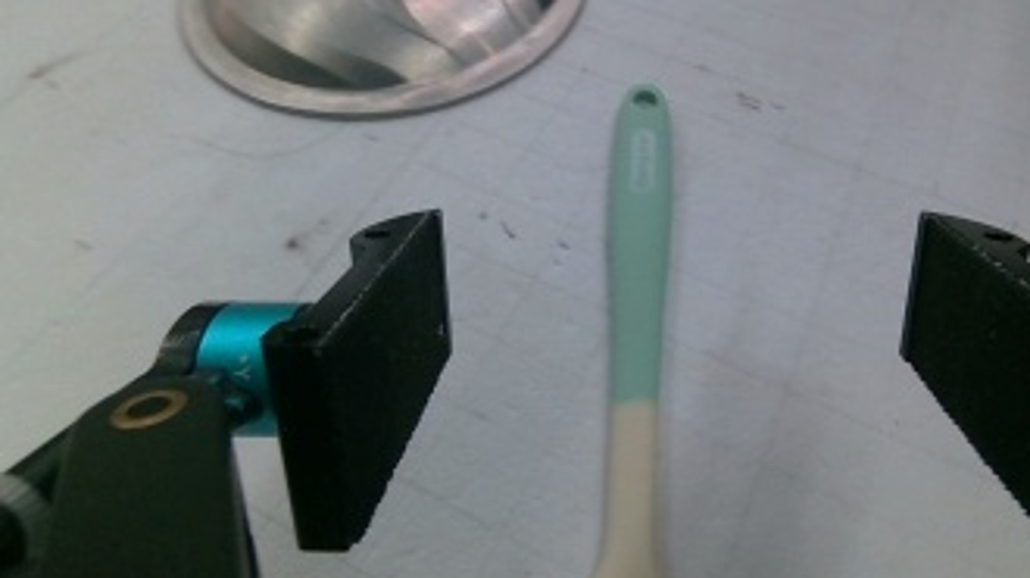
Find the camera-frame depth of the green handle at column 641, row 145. Approx. 21.2 centimetres
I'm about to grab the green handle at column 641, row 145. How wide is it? Approx. 1.7 centimetres
